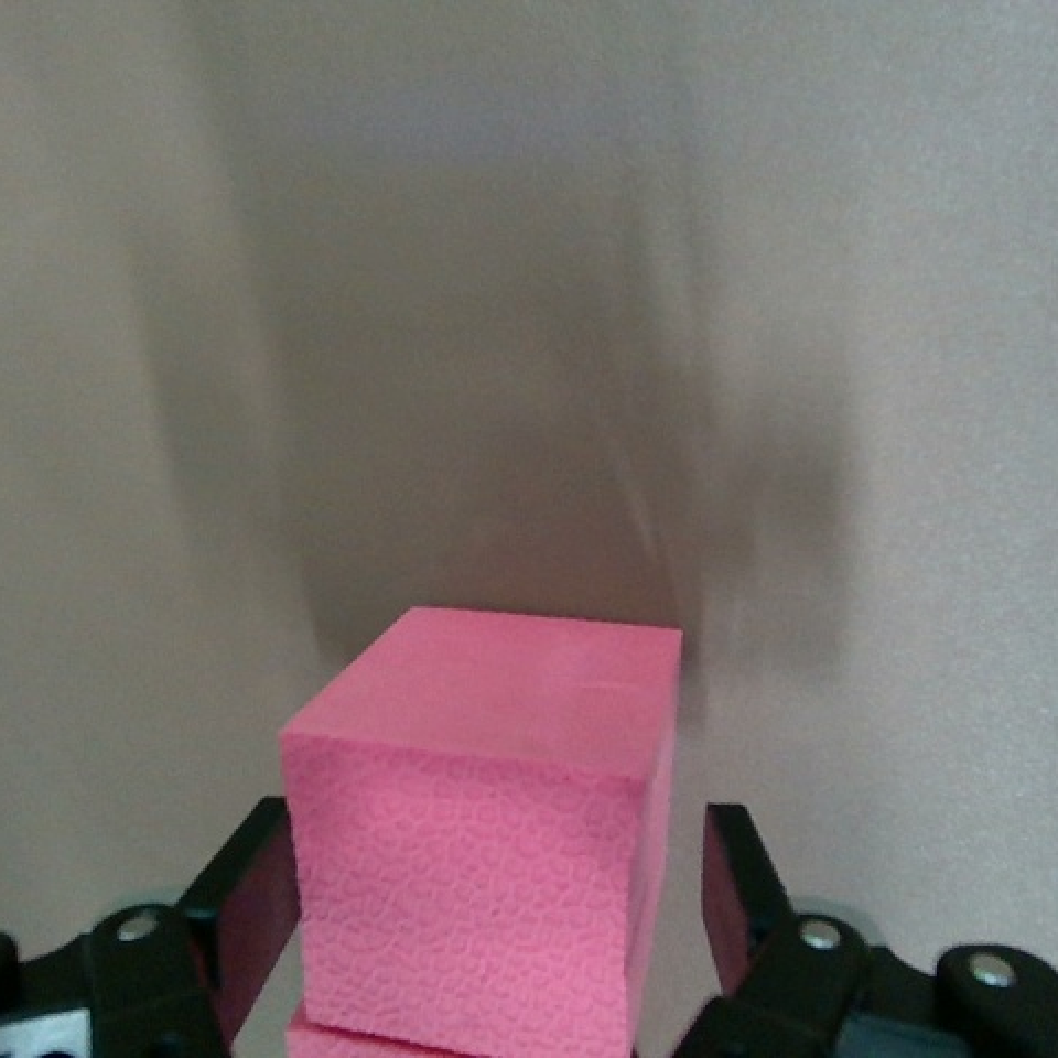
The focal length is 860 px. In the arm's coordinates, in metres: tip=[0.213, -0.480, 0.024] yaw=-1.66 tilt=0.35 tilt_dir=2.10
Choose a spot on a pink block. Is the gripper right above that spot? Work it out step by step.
Pink block: pixel (474, 838)
Going straight down, the gripper lands at: (504, 861)
Gap right in the picture ~ 0.008 m, ignoring height (the point only appears left of the landing spot because of the viewpoint)
Gap up in the picture ~ 0.028 m
Picture right, in the arm's axes = (cos(yaw), sin(yaw)) = (cos(-1.66), sin(-1.66)) = (-0.089, -0.996)
Picture up, in the arm's axes = (-sin(yaw), cos(yaw)) = (0.996, -0.089)
Move = gap right * picture right + gap up * picture up = 0.008 * (-0.089, -0.996) + 0.028 * (0.996, -0.089) = (0.027, -0.010) m
Goal = tip + move = (0.213, -0.480) + (0.027, -0.010) = (0.240, -0.490) m
Length of the move = sqrt(0.027**2 + (-0.010)**2) = 0.029 m
Lined up (within 0.02 m)? 0.029 >= 0.02, so no
